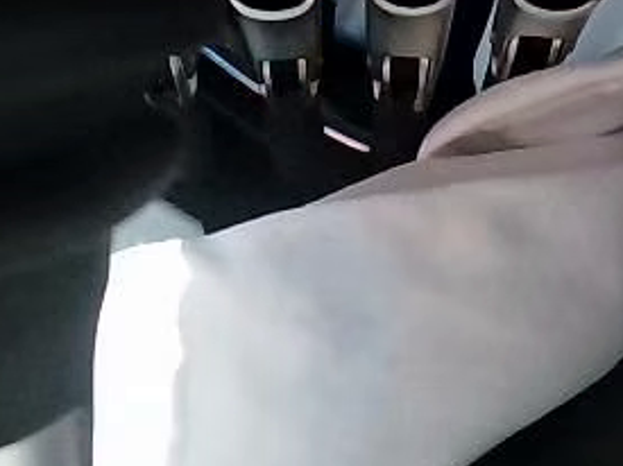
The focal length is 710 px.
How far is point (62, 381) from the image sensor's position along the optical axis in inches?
2.64

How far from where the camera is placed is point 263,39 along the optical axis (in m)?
0.13

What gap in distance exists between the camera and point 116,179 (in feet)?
0.20

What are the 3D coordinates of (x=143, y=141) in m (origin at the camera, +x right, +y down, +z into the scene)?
(-0.014, -0.008, 0.063)

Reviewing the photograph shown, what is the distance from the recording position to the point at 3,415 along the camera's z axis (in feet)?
0.21

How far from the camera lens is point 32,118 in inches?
2.18

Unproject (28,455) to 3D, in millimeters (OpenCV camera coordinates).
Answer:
(-28, 22, 68)

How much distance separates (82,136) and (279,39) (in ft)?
0.27

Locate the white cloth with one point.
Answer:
(431, 315)

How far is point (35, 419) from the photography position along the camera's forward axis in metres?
0.07

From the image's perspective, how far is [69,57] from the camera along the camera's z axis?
5.5cm

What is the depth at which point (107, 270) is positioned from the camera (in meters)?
0.07
